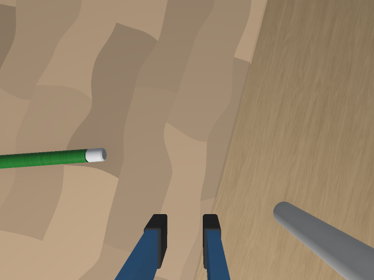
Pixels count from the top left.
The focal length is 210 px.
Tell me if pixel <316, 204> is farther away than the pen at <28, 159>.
yes

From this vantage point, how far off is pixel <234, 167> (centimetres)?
about 83.8 cm

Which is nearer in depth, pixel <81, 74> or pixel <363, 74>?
pixel <81, 74>

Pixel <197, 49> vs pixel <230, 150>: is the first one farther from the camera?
no

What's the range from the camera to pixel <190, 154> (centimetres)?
about 17.4 cm

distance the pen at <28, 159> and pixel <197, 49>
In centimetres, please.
about 16.1 cm

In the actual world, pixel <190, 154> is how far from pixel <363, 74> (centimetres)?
about 103.5 cm

